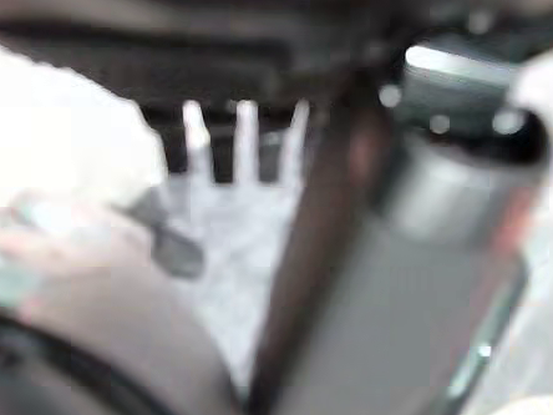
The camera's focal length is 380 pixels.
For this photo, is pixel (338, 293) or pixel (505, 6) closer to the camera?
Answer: pixel (505, 6)
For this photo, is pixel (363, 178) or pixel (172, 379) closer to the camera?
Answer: pixel (363, 178)
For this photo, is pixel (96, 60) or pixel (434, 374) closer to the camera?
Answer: pixel (96, 60)
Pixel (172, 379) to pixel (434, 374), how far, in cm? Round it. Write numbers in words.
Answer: six centimetres
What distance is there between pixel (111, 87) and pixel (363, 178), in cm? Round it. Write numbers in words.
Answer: five centimetres
